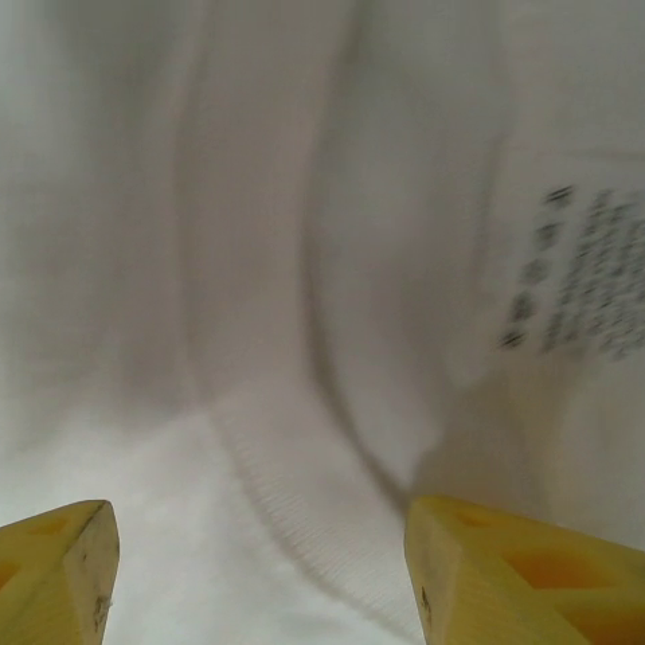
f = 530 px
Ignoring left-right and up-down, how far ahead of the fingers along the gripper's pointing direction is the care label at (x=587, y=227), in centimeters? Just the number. 0.7
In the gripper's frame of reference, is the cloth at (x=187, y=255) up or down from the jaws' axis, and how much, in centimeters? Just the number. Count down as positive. -4.1
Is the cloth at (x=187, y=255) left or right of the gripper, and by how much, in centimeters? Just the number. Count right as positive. -1.4
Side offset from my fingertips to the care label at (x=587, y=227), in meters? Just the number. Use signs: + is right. 0.049
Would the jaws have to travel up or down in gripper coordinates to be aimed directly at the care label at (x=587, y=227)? up
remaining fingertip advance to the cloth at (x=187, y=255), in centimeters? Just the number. 2.4
